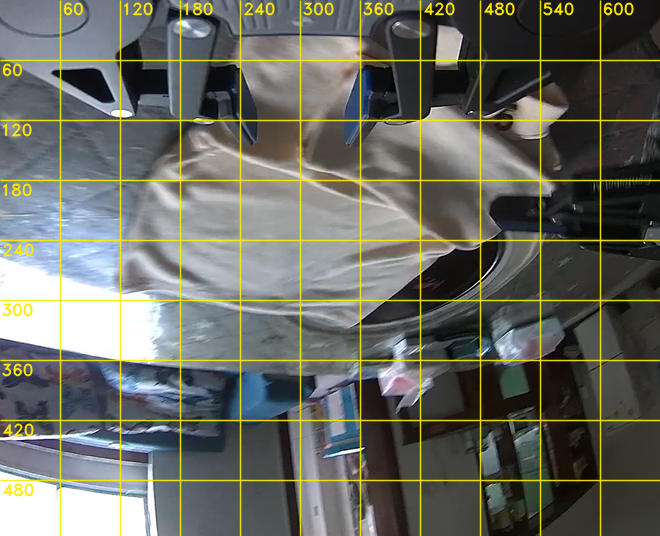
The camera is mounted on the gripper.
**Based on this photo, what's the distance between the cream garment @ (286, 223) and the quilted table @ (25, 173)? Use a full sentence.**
The direct distance between the cream garment @ (286, 223) and the quilted table @ (25, 173) works out to 0.208 meters.

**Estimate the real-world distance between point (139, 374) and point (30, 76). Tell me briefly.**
Straight-line distance, point (139, 374) to point (30, 76): 1.611 meters.

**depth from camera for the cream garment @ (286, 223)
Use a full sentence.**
The camera's distance to the cream garment @ (286, 223) comes out to 0.287 meters.

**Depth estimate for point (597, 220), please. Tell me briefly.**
Point (597, 220) sits 0.182 meters from the camera.

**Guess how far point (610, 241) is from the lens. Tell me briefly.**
Point (610, 241) sits 0.212 meters from the camera.

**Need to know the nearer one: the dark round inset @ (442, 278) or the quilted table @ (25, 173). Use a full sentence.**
Of the dark round inset @ (442, 278) and the quilted table @ (25, 173), the camera is closer to the quilted table.

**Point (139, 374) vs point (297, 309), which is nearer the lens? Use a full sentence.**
Of the two, point (139, 374) and point (297, 309), the one nearest the camera is point (297, 309).

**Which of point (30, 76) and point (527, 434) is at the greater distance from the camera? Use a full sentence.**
Comparing point (30, 76) with point (527, 434), the object at greater depth is point (527, 434).

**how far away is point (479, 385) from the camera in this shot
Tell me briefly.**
Point (479, 385) sits 2.474 meters from the camera.

